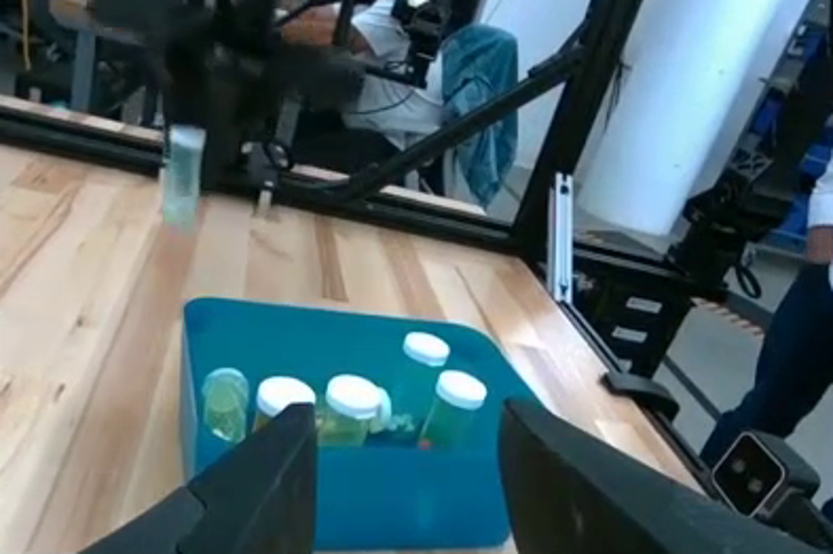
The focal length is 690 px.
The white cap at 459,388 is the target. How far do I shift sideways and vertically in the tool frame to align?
It's 4.7 cm right and 11.1 cm down.
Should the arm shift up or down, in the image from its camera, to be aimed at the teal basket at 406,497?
Down in the wrist-cam view.
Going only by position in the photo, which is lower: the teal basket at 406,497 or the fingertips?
In the photo, the teal basket at 406,497 appears lower than the fingertips.
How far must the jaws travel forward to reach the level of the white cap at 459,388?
Approx. 24.4 cm.
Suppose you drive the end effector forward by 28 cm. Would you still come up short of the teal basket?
no
